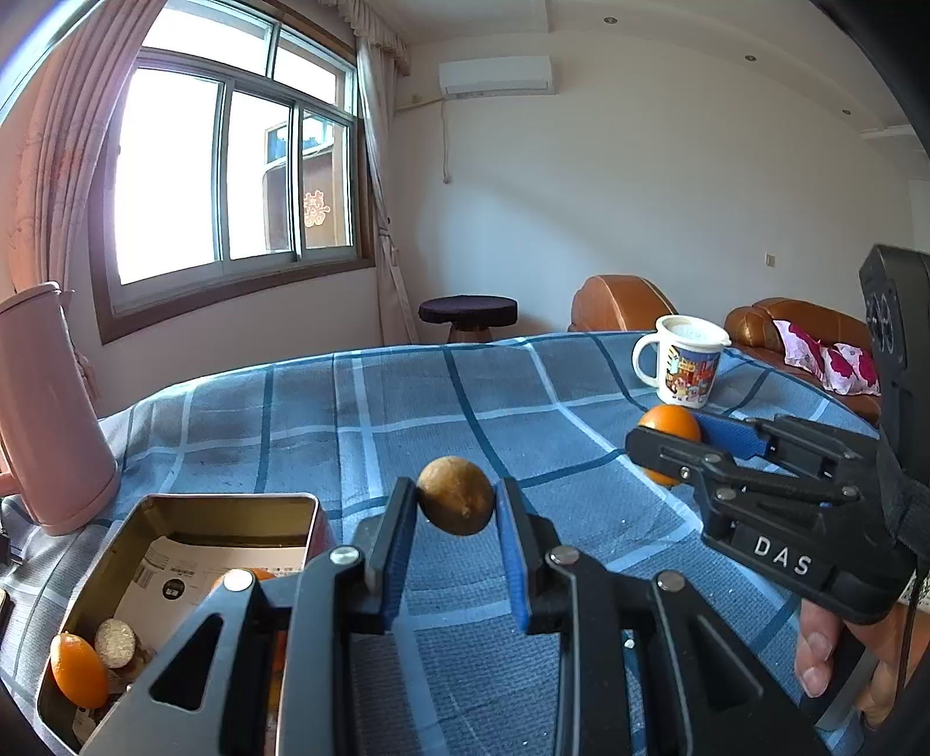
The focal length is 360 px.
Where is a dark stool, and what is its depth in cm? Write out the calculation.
Location: (468, 311)
Edges: (419, 319), (517, 319)
Size in pixels = 517 − 419 = 98 px
Real size ≈ 58.2 cm
Distance = focal length × real size / size in pixels = 360 × 58.2 / 98 = 213.8 cm
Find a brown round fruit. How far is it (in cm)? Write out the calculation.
Location: (457, 496)
Edges: (425, 465), (485, 525)
Size in pixels = √((485 − 425)² + (525 − 465)²) = 85 px
Real size ≈ 2.9 cm
Distance = focal length × real size / size in pixels = 360 × 2.9 / 85 = 12.3 cm
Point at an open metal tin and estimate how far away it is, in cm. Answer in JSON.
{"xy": [175, 512], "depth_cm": 18.0}
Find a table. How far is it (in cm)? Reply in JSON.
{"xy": [407, 407], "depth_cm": 35.6}
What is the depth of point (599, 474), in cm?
27.2
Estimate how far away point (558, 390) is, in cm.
40.0
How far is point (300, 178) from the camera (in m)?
1.441
